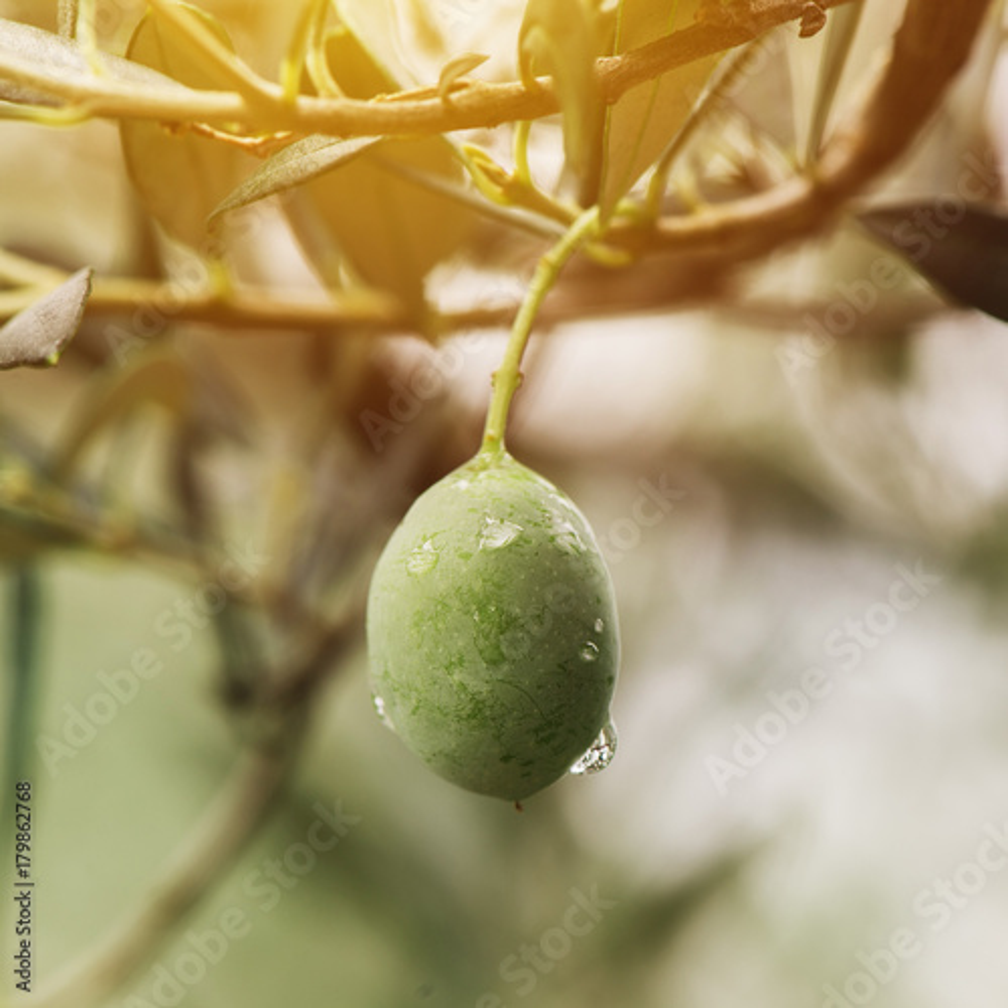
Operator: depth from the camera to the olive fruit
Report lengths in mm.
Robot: 105 mm
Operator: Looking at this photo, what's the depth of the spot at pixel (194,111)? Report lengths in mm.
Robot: 100 mm
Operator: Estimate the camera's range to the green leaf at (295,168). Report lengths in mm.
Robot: 101 mm
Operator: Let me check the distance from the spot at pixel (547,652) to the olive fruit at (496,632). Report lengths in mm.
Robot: 4 mm
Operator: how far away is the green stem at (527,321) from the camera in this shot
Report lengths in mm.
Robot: 110 mm
